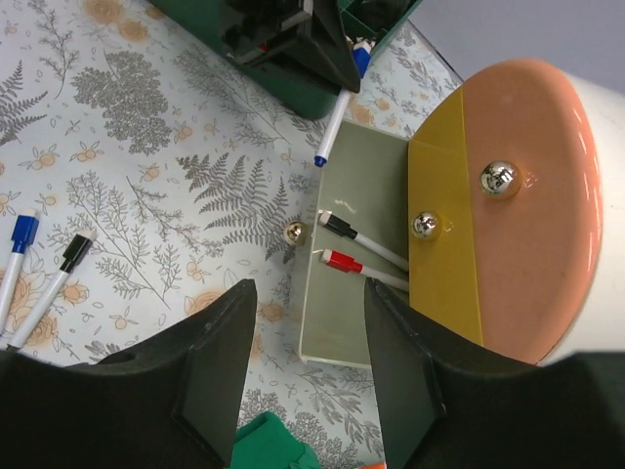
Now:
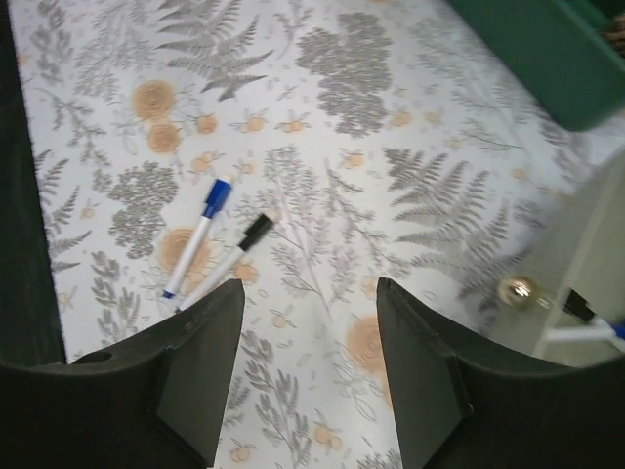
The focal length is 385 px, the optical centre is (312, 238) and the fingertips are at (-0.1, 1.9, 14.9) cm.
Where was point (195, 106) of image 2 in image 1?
out of view
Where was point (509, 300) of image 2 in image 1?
[292, 241]
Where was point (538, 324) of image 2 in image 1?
[308, 246]
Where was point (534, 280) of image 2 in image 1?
[304, 222]
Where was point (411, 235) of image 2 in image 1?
[217, 221]
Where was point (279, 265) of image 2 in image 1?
[107, 276]
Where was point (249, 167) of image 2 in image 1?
[52, 199]
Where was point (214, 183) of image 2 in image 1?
[16, 220]
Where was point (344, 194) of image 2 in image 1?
[151, 202]
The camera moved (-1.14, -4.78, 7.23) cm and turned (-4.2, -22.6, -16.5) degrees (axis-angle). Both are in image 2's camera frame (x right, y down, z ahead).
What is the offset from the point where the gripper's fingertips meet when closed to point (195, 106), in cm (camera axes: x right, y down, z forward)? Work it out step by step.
In image 1: out of view, so can't triangulate
Depth by eye ≈ 34.6 cm
Right of the camera = (x - centre x) · depth / focal length = (195 - 312) · 34.6 / 385 = -10.5 cm
Down from the camera = (y - centre y) · depth / focal length = (106 - 238) · 34.6 / 385 = -11.9 cm
From the fingertips = (right, down, depth) - fingertips = (-10.5, -11.9, 34.6) - (-0.1, 1.9, 14.9) = (-10.4, -13.8, 19.7) cm
Would the fingertips close on that exact spot? no
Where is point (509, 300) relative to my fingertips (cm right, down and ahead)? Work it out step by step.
In image 1: (292, 241)
Lens distortion: small
With the camera's turn undone = (292, 241) rotated by (4.2, 22.6, 16.5) degrees = (451, 229)
Parallax in y = 229 - 300 = -71 px
Pixels from centre = 229 - 238 = -9 px
Depth = (focal length · move down - pixels from centre · move ahead) / parallax = (385 · (-4.78) - (-9) · 7.23) / (-71) = (-1840.3 - (-65.07)) / (-71) = -1775.23 / (-71) = 25.0 cm
Right of the camera = (x - centre x) · depth / focal length = (509 - 312) · 25.0 / 385 = 12.8 cm
Down from the camera = (y - centre y) · depth / focal length = (300 - 238) · 25.0 / 385 = 4.0 cm
From the fingertips = (right, down, depth) - fingertips = (12.8, 4.0, 25.0) - (-0.1, 1.9, 14.9) = (12.9, 2.1, 10.1) cm
Would the fingertips close on that exact spot? no
